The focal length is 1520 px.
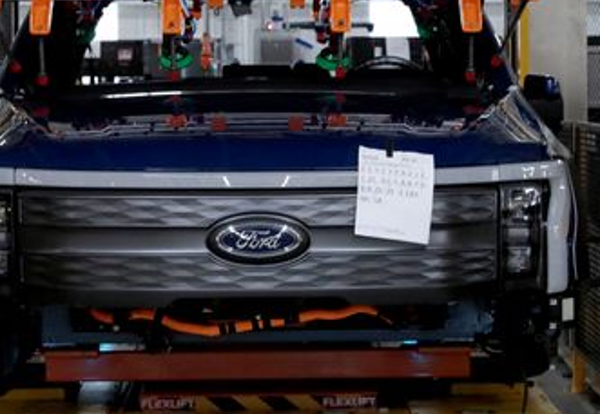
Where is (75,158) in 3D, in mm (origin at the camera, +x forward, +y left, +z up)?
(5254, 783, 166)

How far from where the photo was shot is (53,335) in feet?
18.8

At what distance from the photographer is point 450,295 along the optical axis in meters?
5.20

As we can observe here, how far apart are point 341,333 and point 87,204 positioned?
110cm

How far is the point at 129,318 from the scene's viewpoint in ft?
17.8

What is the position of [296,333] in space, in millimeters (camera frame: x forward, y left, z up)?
(5509, 15, -451)

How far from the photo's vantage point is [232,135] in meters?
5.49

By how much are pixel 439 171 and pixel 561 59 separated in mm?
3643

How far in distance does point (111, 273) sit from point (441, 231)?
3.68ft

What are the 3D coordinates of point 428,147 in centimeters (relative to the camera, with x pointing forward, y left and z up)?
(533, -45, 21)

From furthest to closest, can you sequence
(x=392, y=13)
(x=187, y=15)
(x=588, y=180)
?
(x=392, y=13)
(x=588, y=180)
(x=187, y=15)

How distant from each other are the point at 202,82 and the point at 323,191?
1713mm

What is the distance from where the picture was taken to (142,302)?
509 cm

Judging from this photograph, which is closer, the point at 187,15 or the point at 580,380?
the point at 187,15

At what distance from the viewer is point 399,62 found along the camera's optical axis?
23.1 ft

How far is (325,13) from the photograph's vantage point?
23.0ft

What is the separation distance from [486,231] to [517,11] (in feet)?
5.21

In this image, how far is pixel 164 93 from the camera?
649 centimetres

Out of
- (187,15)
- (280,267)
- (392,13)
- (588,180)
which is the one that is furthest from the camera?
(392,13)

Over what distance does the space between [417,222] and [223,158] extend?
697mm

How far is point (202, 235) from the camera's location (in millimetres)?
5100

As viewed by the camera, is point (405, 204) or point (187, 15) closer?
point (405, 204)
